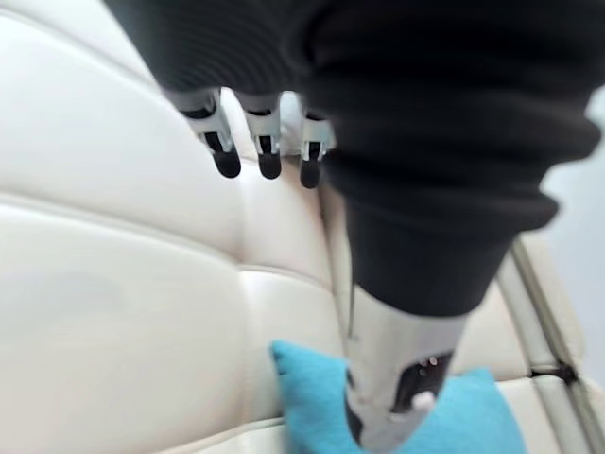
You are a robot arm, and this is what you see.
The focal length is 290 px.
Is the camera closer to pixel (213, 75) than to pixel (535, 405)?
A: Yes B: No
A: Yes
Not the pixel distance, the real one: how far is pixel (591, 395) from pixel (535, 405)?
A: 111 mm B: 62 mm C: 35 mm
A: 111 mm
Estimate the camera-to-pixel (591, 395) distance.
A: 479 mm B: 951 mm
A: 479 mm
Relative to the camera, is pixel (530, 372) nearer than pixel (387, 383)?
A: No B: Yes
A: No
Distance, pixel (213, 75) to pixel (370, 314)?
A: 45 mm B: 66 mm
B: 66 mm
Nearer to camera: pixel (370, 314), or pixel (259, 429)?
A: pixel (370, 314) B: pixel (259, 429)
A: pixel (370, 314)
